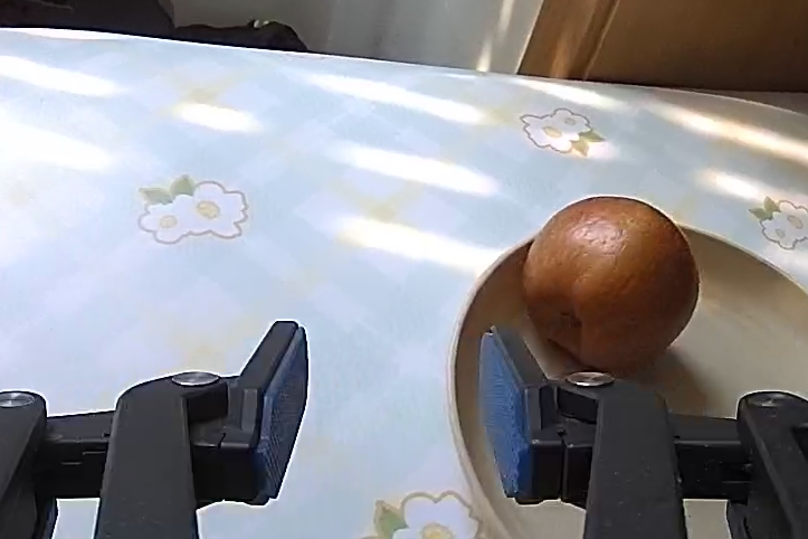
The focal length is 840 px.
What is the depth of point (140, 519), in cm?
7.1
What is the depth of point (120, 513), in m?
0.072
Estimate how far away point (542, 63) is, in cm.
55.5
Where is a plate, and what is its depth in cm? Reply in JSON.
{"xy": [754, 334], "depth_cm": 33.8}
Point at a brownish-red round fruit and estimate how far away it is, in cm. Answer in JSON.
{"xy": [606, 274], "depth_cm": 27.7}
